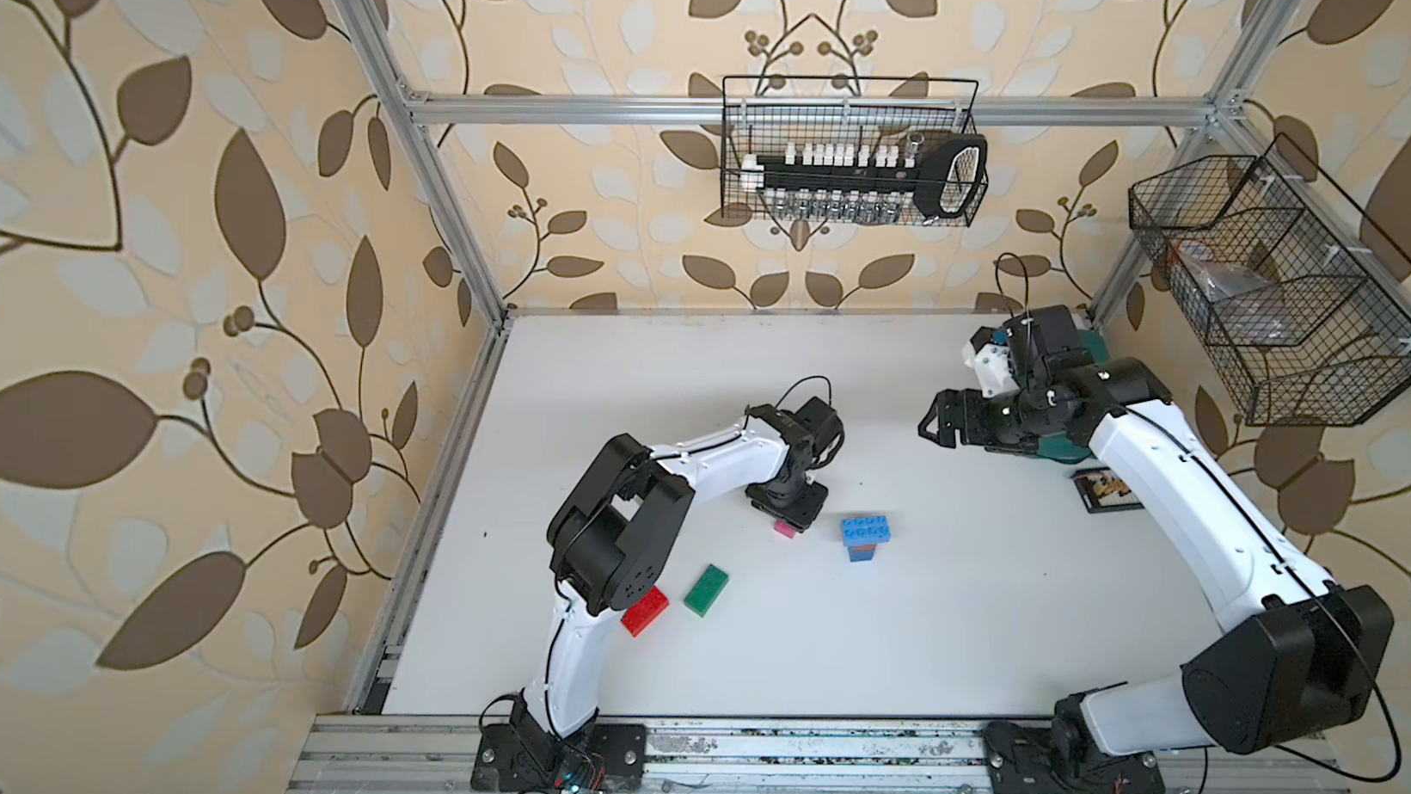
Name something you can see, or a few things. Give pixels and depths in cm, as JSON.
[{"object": "dark green lego brick", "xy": [708, 583], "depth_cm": 87.8}, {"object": "aluminium front rail", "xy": [329, 762], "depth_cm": 76.5}, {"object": "plastic bag in basket", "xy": [1243, 304], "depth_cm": 71.0}, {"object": "back wire basket", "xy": [761, 115], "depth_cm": 92.6}, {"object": "black socket tool set", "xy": [928, 175], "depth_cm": 84.8}]
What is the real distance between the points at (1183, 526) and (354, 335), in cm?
95.9
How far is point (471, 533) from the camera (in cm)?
95.4
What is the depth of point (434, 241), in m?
1.075
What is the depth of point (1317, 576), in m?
0.431
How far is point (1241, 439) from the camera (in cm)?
91.7
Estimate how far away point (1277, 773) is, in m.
0.752
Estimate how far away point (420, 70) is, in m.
0.913
